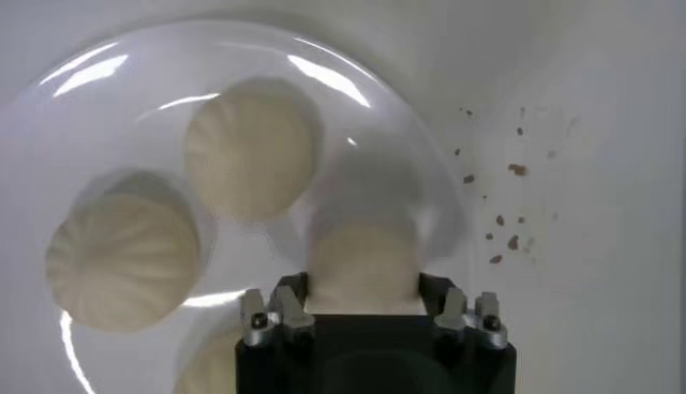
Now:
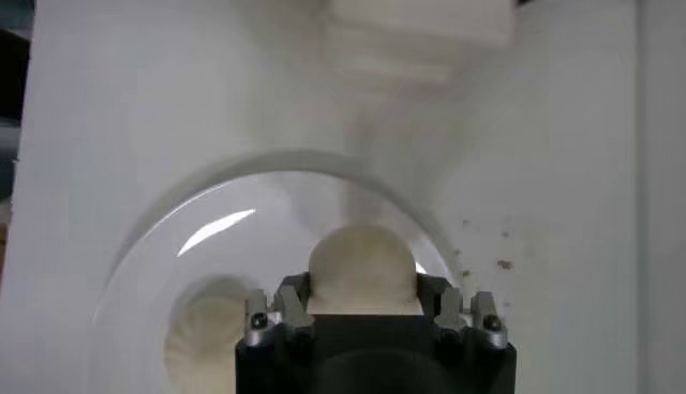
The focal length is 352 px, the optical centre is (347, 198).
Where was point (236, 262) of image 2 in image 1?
[163, 160]
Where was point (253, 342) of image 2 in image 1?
on the gripper
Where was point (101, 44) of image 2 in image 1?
out of view
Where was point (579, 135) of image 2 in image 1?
out of view
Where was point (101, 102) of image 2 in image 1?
out of view
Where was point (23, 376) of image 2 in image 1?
out of view
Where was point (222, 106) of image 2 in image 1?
out of view
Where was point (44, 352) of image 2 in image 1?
out of view
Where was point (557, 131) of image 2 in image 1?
out of view
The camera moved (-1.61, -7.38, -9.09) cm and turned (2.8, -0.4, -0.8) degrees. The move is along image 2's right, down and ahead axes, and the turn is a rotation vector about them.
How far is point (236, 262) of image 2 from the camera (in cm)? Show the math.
Match in image 1: (163, 160)
Lens distortion: small
Without the rotation = (163, 160) rotated by (-2.8, 0.4, 0.8) degrees = (167, 175)
Disparity in y = 175 - 262 = -87 px
Pixels from centre = 175 - 198 = -23 px
Depth = (focal length · move down - pixels from centre · move ahead) / disparity = (352 · (-7.38) - (-23) · (-9.09)) / (-87) = (-2597.76 - 209.07) / (-87) = -2806.83 / (-87) = 32.3 cm
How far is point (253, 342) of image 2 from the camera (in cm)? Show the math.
Match in image 1: it moves with the camera, so can't triangulate
Depth by eye ≈ 14.2 cm
